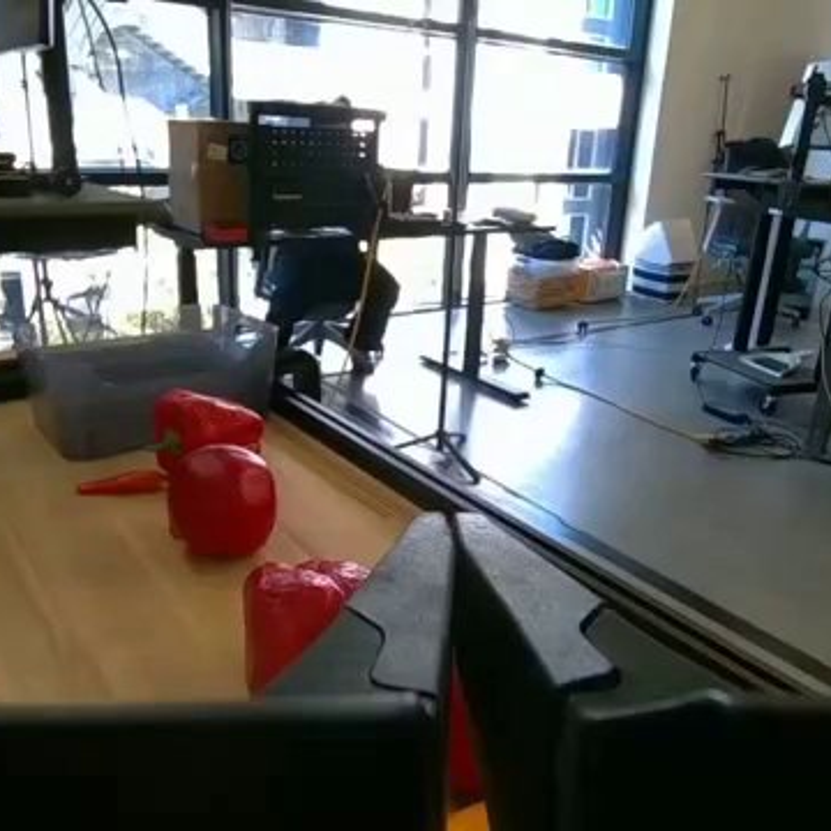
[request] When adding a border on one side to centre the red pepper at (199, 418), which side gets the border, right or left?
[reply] Left.
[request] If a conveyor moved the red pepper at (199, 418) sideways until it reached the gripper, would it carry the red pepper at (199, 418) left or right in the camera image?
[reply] Right.
